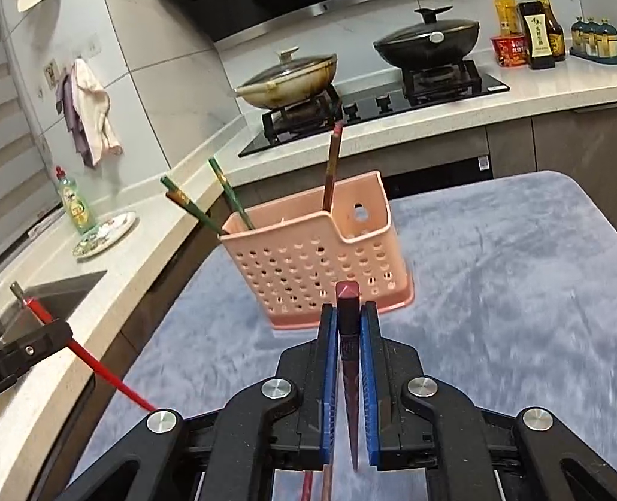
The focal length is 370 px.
Please determine whether the point at (199,102) is closer to the camera than the point at (508,277).
Answer:
No.
Tell me whether the point at (229,21) is closer to the camera than the point at (402,300).
Answer:
No.
distance from camera to the point at (317,480)?
Answer:
About 279 mm.
How far away does the point at (175,82) sit from the point where this was shot?
Answer:
About 1028 mm.
How far apart are the point at (199,102) and the point at (402,300) in real space, point to point?
Answer:
About 1043 mm.
camera to the point at (172,54) distance pls
Answer:
About 1018 mm.
Judging from the image, how far is the point at (175,82) from the point at (172,54)?
Answer:
About 103 mm.
